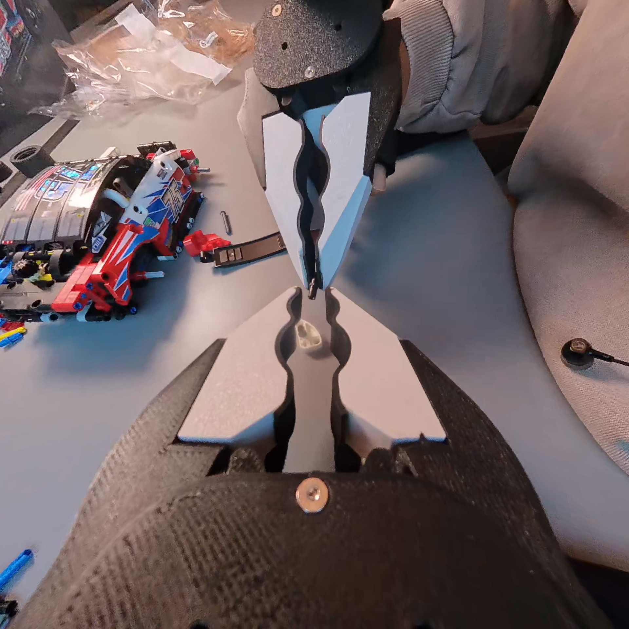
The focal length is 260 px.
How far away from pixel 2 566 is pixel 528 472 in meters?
0.285

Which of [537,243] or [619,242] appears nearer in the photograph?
[619,242]

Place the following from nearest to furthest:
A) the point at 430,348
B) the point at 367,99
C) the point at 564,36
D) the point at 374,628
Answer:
the point at 374,628 < the point at 367,99 < the point at 430,348 < the point at 564,36

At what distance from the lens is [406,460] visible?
60 millimetres

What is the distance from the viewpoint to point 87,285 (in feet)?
0.597

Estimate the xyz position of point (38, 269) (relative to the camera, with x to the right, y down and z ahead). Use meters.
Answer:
(-0.195, -0.032, 0.187)

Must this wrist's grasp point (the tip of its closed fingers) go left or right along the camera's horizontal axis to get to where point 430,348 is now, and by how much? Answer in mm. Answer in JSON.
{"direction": "right", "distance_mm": 77}

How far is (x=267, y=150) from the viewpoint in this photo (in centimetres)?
15.5

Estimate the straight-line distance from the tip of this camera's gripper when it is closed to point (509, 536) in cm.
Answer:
12.3

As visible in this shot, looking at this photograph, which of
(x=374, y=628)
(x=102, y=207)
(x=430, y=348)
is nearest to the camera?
(x=374, y=628)

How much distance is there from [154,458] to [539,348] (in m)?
0.208

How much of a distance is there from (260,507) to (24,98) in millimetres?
731

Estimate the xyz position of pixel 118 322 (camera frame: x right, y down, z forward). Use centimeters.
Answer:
(-16.4, 0.7, 22.0)

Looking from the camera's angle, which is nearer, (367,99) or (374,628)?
(374,628)

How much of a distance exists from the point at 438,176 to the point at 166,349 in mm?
294

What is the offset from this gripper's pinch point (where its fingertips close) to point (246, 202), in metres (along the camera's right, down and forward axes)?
(-0.072, -0.105, 0.129)

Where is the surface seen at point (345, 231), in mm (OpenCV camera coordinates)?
(17, -46, 146)

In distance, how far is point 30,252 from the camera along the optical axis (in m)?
0.194

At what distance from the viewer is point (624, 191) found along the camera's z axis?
13.3 cm

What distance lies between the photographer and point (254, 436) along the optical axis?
0.216 ft

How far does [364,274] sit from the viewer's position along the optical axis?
214mm

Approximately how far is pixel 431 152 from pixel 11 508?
441mm

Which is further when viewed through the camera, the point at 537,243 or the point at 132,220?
the point at 132,220

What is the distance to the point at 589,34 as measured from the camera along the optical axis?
0.481ft

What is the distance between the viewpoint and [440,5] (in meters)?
0.185

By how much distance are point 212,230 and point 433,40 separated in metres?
0.233

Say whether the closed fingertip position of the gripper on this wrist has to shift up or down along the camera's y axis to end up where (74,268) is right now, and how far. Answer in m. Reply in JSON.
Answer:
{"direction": "up", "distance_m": 0.019}
